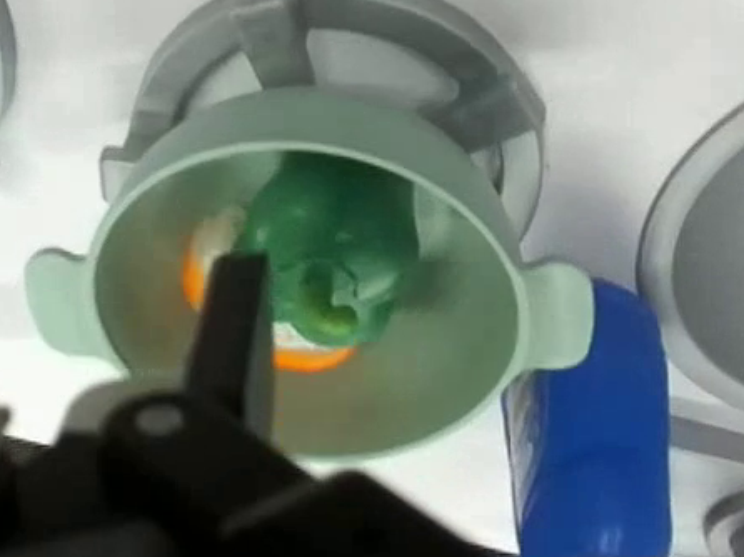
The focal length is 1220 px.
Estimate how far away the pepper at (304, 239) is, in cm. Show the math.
True size ~ 4.4 cm
Edge pixels: (246, 216), (408, 281)
Size in the image = sqrt((408 - 246)**2 + (281 - 216)**2) = 175 px
Distance from the camera = focal length * true size / size in the image = 1220 * 4.4 / 175 = 30.7 cm
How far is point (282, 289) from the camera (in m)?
0.298
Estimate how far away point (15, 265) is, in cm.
43.9
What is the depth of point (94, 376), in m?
0.467
